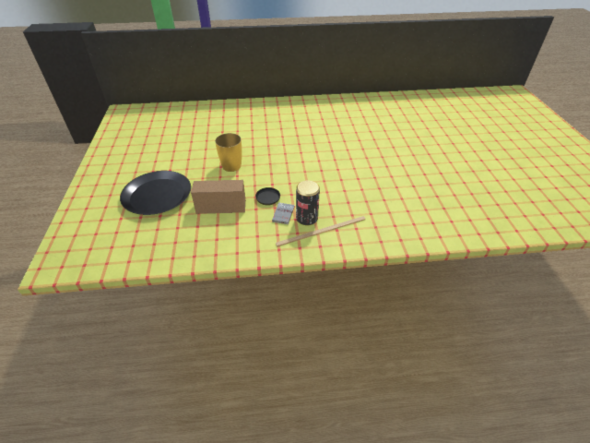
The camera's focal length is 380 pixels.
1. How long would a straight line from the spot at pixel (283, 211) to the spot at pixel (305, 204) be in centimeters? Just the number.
11
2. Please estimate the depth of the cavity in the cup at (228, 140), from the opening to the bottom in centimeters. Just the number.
10
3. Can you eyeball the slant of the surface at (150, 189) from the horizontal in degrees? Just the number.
0
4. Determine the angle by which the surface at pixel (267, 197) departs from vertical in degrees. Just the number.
89
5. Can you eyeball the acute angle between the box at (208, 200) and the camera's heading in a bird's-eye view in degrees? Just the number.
88
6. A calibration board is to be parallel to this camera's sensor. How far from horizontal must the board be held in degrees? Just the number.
46
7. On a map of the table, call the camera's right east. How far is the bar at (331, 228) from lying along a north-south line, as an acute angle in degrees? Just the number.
67
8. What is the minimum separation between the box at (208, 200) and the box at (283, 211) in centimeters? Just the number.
9
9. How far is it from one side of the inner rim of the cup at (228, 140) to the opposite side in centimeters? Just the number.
8
